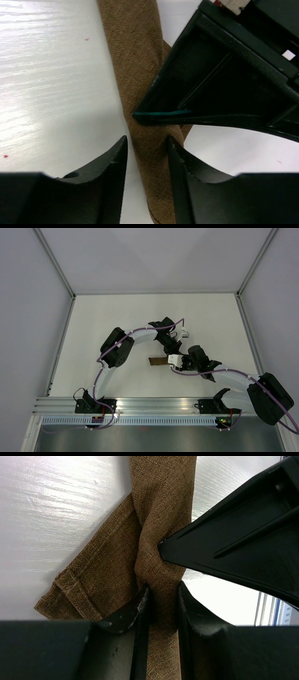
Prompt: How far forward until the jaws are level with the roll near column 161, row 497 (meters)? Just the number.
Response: 0.031

